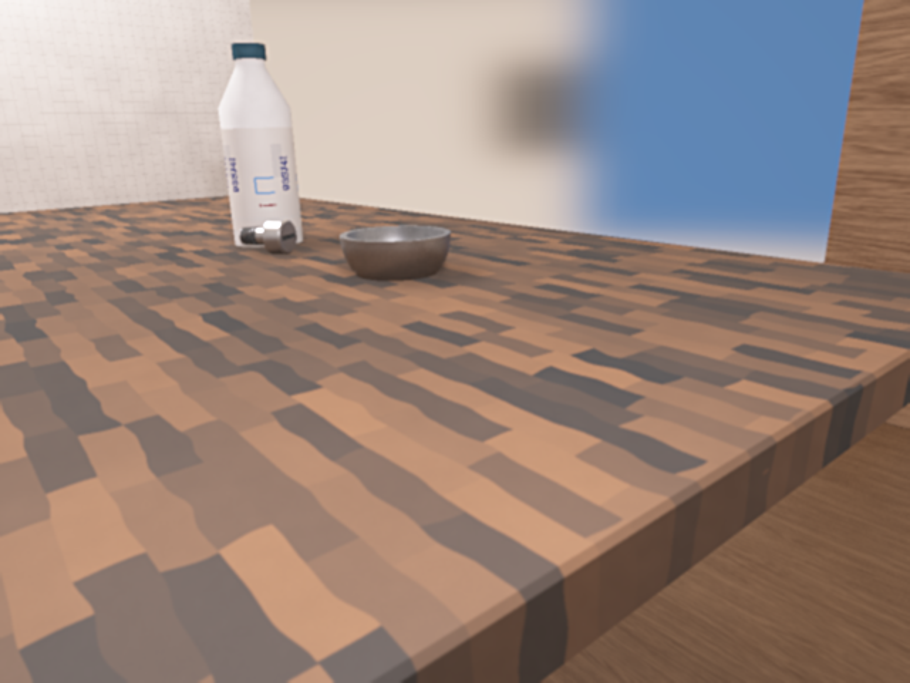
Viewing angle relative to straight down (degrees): 72 degrees
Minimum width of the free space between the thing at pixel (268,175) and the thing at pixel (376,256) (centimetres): 14.4 cm
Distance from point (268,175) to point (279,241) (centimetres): 8.0 cm
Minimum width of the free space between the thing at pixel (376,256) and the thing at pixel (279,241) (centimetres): 9.2 cm
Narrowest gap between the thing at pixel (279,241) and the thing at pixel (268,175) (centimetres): 2.1 cm
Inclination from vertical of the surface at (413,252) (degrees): 9 degrees
